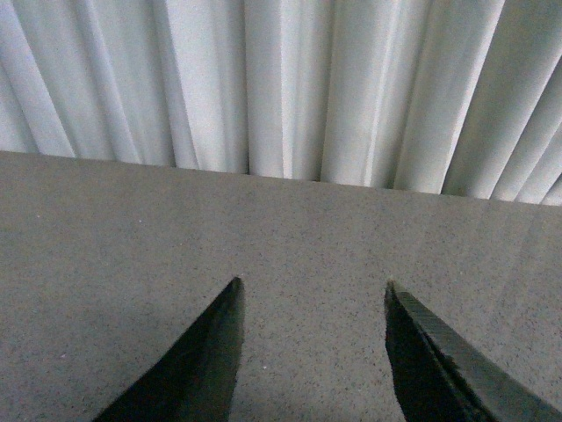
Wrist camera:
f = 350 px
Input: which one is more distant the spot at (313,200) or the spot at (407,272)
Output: spot at (313,200)
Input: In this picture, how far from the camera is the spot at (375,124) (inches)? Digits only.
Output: 20.9
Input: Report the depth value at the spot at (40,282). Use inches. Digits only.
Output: 15.7
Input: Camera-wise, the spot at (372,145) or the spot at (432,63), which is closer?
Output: spot at (432,63)
